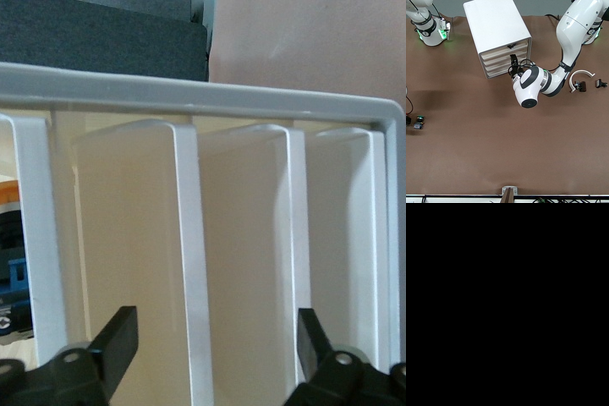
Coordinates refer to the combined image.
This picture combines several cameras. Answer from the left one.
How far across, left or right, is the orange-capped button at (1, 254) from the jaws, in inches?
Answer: left: 3.9
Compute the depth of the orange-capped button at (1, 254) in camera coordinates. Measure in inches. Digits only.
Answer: 6.0
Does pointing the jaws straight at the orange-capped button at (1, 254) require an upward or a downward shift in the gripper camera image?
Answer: up
